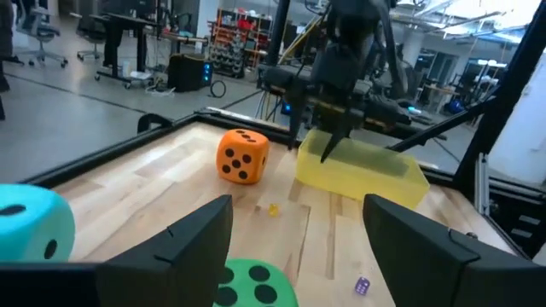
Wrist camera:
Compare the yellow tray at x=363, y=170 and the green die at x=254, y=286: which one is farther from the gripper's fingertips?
The yellow tray
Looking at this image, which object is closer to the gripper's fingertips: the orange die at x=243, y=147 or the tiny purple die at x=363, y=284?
The tiny purple die
